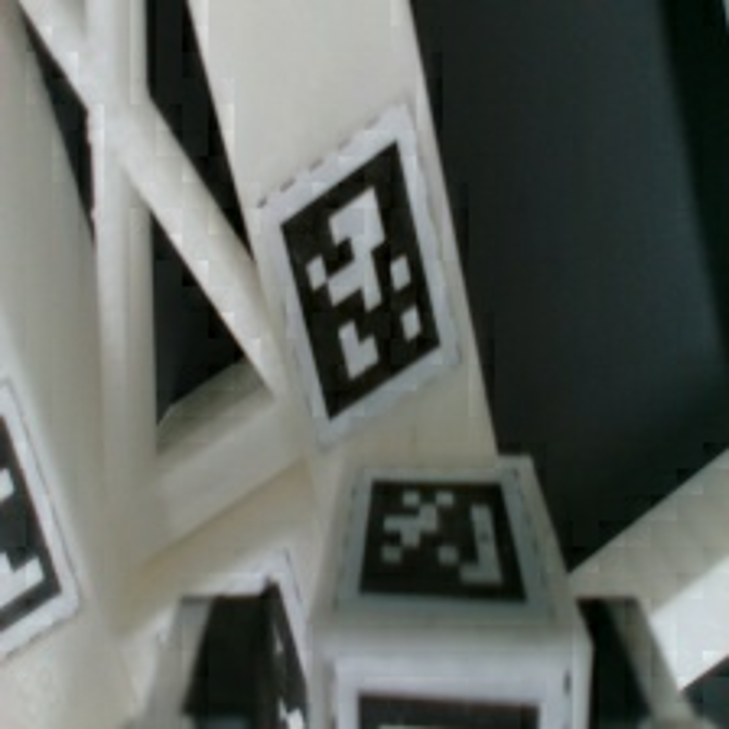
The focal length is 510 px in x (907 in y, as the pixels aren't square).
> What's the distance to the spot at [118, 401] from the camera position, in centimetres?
That's 9.7 centimetres.
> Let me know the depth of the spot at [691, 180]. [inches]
Estimated at 7.0 inches.
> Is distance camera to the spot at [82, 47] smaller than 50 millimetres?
No.
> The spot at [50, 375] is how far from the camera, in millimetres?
91 millimetres from the camera.
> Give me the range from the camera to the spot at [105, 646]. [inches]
About 3.8 inches from the camera.
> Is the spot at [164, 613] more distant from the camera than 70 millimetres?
Yes.
